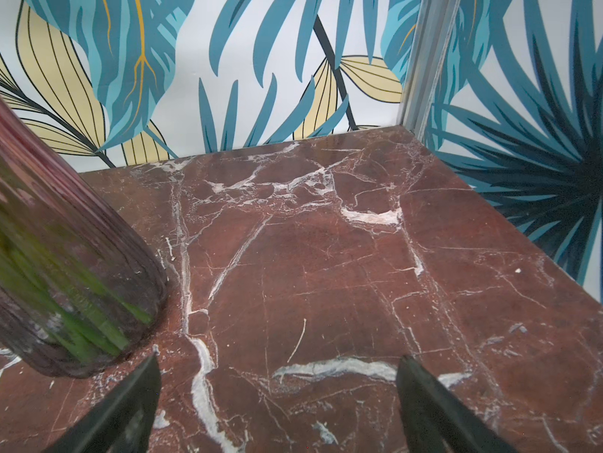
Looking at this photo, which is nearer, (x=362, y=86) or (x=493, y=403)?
(x=493, y=403)

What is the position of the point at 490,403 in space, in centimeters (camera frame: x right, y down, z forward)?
(11.7, 10.3, 17.3)

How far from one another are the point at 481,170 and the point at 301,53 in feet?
0.97

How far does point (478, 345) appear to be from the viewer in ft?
0.65

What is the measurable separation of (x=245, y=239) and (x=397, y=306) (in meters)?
0.16

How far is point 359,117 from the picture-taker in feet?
1.53

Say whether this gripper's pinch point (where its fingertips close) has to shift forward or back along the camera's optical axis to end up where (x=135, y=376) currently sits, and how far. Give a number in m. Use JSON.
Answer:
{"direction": "back", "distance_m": 0.019}

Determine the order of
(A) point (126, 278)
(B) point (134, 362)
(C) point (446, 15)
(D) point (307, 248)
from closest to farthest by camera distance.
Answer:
(A) point (126, 278) → (B) point (134, 362) → (D) point (307, 248) → (C) point (446, 15)

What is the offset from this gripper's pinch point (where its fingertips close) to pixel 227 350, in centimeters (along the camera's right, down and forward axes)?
(-4.8, 3.9, 9.6)

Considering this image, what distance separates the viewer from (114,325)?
6.22 inches

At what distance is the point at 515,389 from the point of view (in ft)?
0.59

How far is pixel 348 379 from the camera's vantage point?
0.592 feet

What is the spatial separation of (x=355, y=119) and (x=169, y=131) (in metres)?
0.33

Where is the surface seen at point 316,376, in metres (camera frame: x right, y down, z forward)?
(0.010, 0.098, 0.181)

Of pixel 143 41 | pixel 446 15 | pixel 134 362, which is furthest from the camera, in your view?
pixel 446 15

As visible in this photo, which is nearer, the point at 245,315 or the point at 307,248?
the point at 245,315

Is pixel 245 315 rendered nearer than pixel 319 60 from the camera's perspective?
Yes

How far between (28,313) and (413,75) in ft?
1.70

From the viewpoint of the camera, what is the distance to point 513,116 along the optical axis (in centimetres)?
31.1

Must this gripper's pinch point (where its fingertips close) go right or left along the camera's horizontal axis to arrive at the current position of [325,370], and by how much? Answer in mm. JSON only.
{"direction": "right", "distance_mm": 25}

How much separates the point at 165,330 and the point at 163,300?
0.078 feet

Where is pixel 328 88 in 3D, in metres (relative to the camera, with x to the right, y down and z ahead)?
(0.041, -0.213, 0.423)

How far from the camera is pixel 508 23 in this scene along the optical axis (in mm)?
300

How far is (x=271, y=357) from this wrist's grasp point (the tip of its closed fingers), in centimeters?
10.3

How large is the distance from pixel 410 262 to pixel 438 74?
0.32 meters

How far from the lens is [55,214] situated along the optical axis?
4.76 inches

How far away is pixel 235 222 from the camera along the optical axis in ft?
0.95
